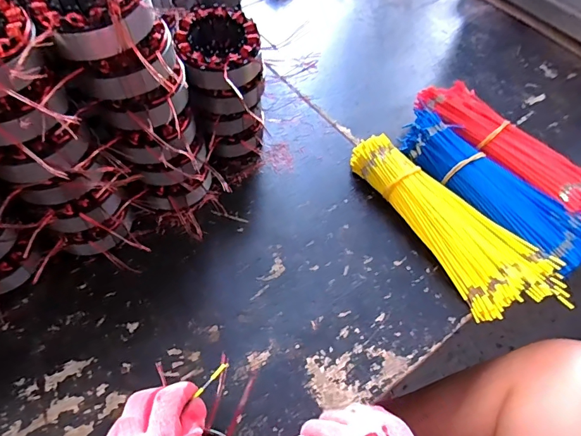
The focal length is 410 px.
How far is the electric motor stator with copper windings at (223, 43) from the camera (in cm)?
41.3
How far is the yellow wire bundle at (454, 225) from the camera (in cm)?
47.0
